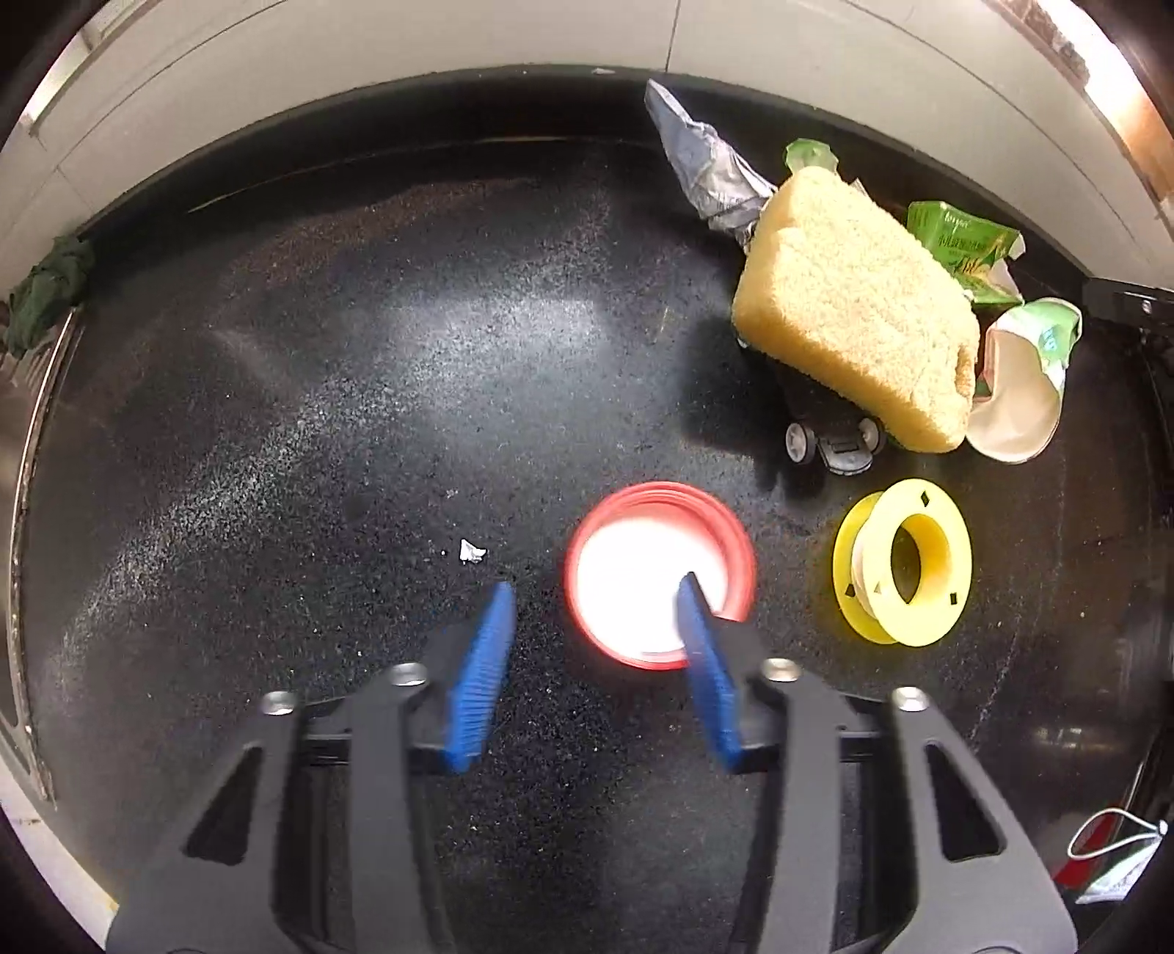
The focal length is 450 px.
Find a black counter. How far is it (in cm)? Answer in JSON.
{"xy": [367, 366], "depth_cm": 13.9}
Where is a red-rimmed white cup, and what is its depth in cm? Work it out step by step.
Position in the image: (659, 574)
Opposite edges: (580, 630), (734, 514)
Size in pixels = √((734 - 580)² + (630 - 514)²) = 193 px
Actual size ≈ 5.0 cm
Distance from the camera = focal length × actual size / size in pixels = 450 × 5.0 / 193 = 11.7 cm
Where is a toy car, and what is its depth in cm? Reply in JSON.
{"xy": [835, 441], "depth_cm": 12.5}
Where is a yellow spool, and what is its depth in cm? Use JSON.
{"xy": [905, 572], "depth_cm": 13.0}
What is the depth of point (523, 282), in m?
0.15
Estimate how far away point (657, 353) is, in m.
0.15
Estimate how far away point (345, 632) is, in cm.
11.6
